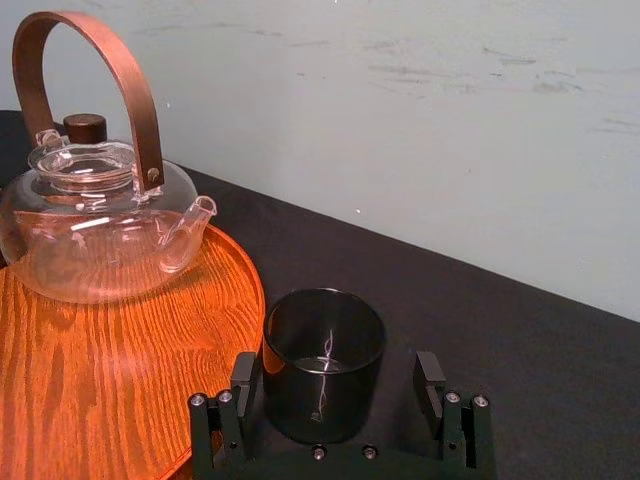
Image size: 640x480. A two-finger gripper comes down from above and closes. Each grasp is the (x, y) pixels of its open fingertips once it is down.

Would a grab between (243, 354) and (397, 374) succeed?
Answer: Yes

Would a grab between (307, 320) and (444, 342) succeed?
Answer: No

